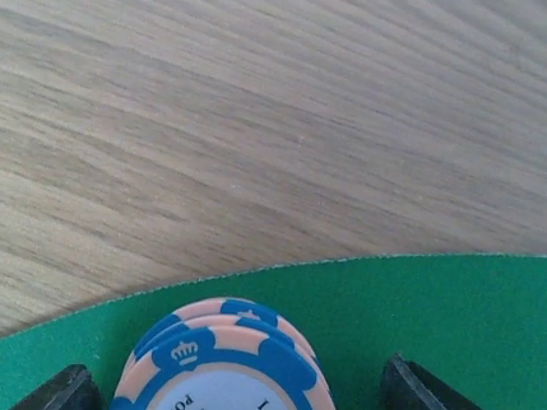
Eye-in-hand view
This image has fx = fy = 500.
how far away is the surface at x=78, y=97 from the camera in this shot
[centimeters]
The depth is 10.7 cm.
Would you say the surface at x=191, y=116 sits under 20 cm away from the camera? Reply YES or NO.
YES
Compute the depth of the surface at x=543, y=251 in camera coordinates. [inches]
The surface at x=543, y=251 sits about 4.2 in away.
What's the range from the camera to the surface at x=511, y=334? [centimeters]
I'd say 10.2 cm.
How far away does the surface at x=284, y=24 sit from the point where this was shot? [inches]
I'd estimate 4.3 in.
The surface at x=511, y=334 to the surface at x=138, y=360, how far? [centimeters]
The distance is about 7.3 cm.
